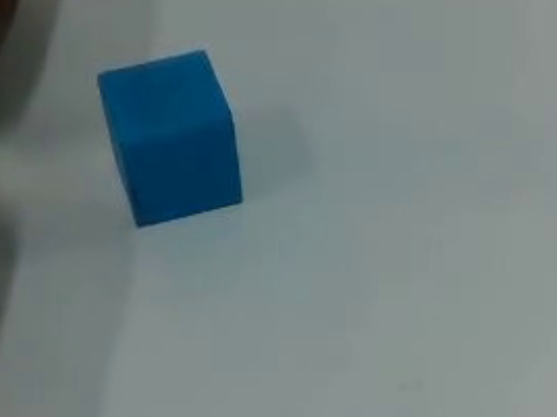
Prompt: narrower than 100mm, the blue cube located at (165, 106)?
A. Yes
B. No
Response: A. Yes

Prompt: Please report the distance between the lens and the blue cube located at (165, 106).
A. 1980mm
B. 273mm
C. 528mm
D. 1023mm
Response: C. 528mm

